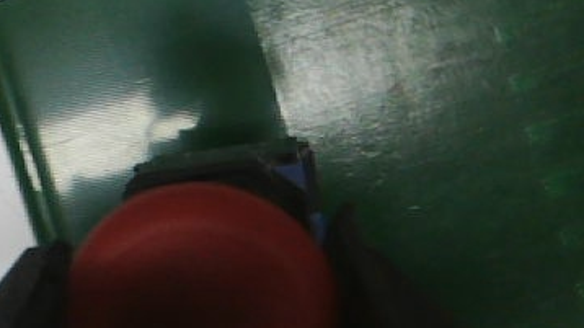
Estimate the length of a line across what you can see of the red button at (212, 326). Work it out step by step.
True size ≈ 3.7 cm
Endpoints: (69, 326), (333, 326)
Size in pixels = 333 − 69 = 264 px
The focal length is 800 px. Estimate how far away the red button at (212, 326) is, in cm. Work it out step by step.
Distance from the camera = focal length × true size ÷ size in pixels = 800 × 3.7 ÷ 264 = 11.2 cm
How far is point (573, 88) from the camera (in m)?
0.220
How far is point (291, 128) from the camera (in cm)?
22.5
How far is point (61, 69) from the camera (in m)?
0.228
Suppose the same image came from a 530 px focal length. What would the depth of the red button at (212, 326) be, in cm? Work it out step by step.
Distance from the camera = focal length × true size ÷ size in pixels = 530 × 3.7 ÷ 264 = 7.4 cm
